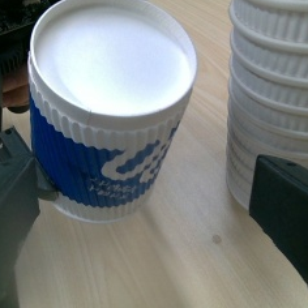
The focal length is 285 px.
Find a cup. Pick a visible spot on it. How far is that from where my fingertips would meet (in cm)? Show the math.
Where the fingertips would meet: at (140, 167), depth ≈ 11.2 cm
Cup: at (112, 112), depth ≈ 8.9 cm
Forward = object depth - fingertip depth = 8.9 - 11.2 = -2.3 cm
Right of the fingertips ≈ -1.0 cm
Down from the fingertips ≈ -1.8 cm
Total distance = √(forward² + right² + down²) = √((-2.3)² + (-1.0)² + (-1.8)²) = 3.1 cm
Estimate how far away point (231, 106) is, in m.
0.16
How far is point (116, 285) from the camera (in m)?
0.20
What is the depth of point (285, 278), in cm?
17.4
